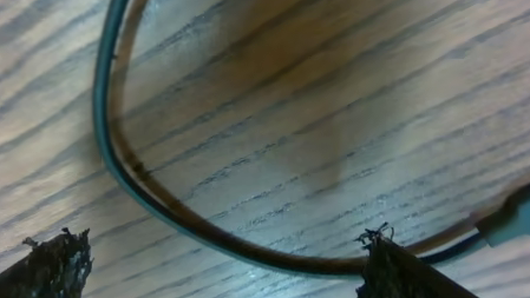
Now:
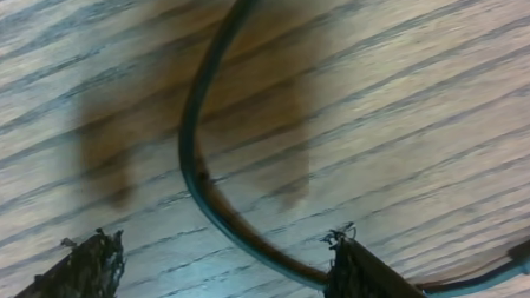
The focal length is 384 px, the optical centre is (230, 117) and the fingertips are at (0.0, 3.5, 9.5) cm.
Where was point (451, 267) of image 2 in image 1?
[412, 242]
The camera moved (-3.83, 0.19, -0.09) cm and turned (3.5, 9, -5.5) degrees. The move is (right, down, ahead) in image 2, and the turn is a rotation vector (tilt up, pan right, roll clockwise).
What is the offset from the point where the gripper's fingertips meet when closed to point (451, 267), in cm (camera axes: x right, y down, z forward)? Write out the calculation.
In image 1: (412, 242)
Lens distortion: small
With the camera's turn undone = (412, 242) rotated by (-3.5, -9, 5.5) degrees = (333, 274)
Parallax in x = 333 − 451 = -118 px
Pixels from centre = 333 − 230 = 103 px
Depth = (focal length × move right − pixels from centre × move ahead) ÷ parallax = (384 × (-3.83) − 103 × (-0.09)) ÷ (-118) = (-1470.72 − (-9.27)) ÷ (-118) = -1461.45 ÷ (-118) = 12.4 cm
Right of the camera = (x − centre x) × depth ÷ focal length = (451 − 230) × 12.4 ÷ 384 = 7.1 cm
Down from the camera = (y − centre y) × depth ÷ focal length = (267 − 117) × 12.4 ÷ 384 = 4.8 cm
From the fingertips = (right, down, depth) − fingertips = (7.1, 4.8, 12.4) − (0.0, 3.5, 9.5) = (7.1, 1.3, 2.9) cm
Between the fingers? no
